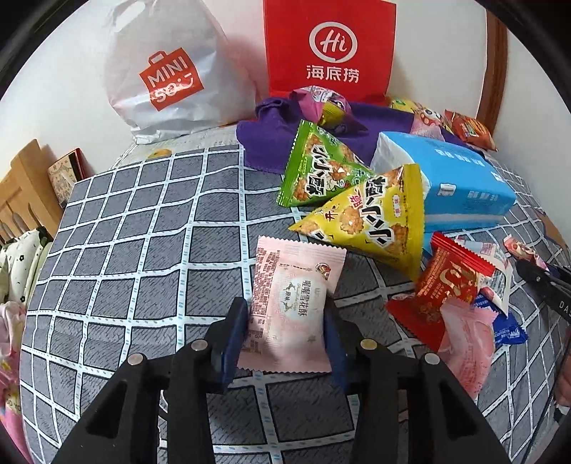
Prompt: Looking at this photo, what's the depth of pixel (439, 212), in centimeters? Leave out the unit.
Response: 13.9

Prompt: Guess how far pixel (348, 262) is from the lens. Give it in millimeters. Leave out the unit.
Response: 143

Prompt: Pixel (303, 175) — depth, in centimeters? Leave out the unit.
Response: 16.2

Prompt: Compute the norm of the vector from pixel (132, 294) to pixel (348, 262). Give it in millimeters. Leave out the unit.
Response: 154

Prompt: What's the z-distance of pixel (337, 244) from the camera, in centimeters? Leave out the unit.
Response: 13.3

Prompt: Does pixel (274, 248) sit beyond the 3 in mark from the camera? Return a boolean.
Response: true

